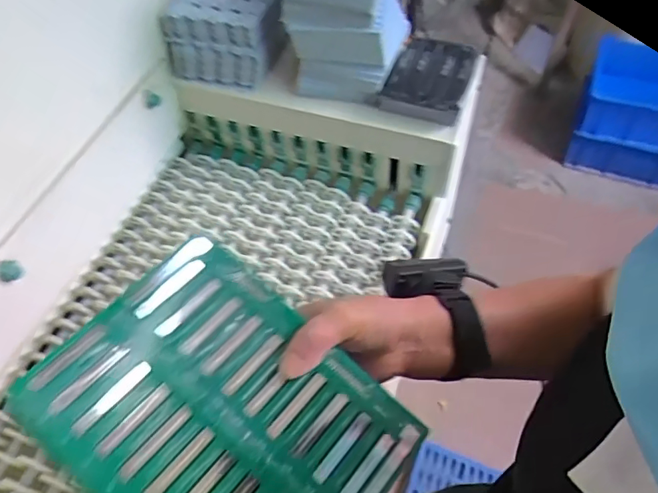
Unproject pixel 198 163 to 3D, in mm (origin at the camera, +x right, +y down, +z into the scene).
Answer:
(-195, -125, 792)

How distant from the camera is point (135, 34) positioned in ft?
2.32

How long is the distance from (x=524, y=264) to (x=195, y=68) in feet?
4.33

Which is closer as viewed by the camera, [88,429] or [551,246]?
[88,429]

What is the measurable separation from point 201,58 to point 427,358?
52.4 cm

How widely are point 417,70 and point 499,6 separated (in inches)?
57.46

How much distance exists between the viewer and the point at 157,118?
2.381 feet

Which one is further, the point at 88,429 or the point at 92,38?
the point at 92,38

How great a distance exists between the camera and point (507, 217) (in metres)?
1.65

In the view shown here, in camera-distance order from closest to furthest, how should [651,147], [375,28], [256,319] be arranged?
[256,319], [375,28], [651,147]

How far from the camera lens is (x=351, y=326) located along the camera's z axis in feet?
1.17

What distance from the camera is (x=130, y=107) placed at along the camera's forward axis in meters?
0.71

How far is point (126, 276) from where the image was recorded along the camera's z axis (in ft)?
2.25

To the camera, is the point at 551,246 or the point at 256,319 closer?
the point at 256,319

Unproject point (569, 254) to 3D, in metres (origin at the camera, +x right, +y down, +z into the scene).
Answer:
(0.776, 0.027, 1.709)

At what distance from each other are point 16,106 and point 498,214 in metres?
1.32

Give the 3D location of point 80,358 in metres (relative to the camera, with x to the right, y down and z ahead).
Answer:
(-0.154, 0.069, 0.328)

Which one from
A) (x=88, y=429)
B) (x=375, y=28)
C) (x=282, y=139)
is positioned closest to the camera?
(x=88, y=429)

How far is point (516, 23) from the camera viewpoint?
1721mm

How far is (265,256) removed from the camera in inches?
27.21

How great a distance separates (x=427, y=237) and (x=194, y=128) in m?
0.39

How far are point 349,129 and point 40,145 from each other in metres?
0.47

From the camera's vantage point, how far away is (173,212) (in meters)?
0.74
